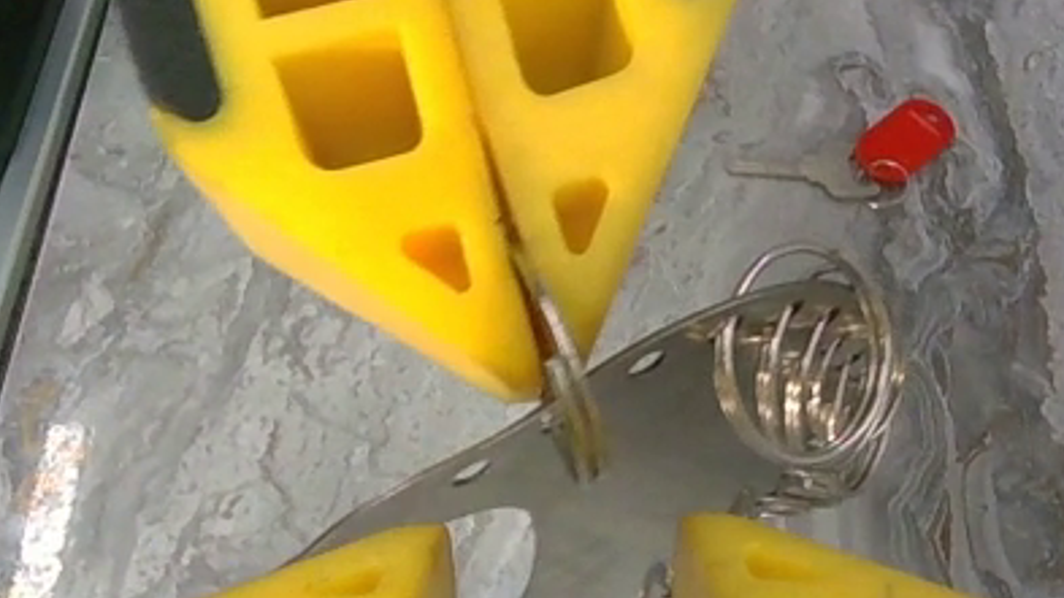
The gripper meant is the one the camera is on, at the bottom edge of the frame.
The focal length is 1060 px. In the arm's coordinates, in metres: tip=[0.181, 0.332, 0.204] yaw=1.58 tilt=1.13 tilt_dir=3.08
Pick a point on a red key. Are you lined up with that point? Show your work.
Red key: at (902, 139)
Spot straight below the gripper: below the image
Offset right in the image ≈ 0.149 m
Offset up in the image ≈ 0.213 m
Image right, in the arm's axes = (cos(yaw), sin(yaw)) = (cos(1.58), sin(1.58)) = (-0.009, 1.000)
Image up, in the arm's axes = (-sin(yaw), cos(yaw)) = (-1.000, -0.009)
Move = offset right × image right + offset up × image up = 0.149 × (-0.009, 1.000) + 0.213 × (-1.000, -0.009) = (-0.214, 0.147) m
Goal = tip + move = (0.181, 0.332) + (-0.214, 0.147) = (-0.033, 0.479) m
Length of the move = √((-0.214)² + 0.147²) = 0.260 m
Lined up (within 0.02 m)? 0.260 ≥ 0.02, so no
